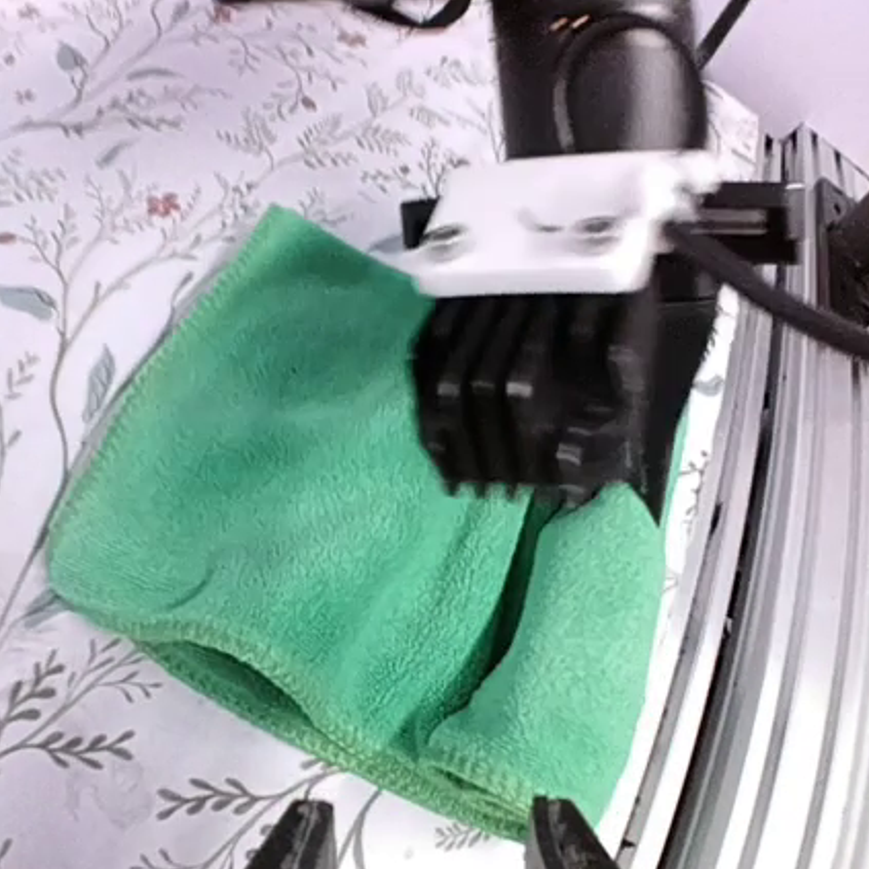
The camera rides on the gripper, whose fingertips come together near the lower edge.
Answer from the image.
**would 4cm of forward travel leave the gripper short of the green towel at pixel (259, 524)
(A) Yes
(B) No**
A

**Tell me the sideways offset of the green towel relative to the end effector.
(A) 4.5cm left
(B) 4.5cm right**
A

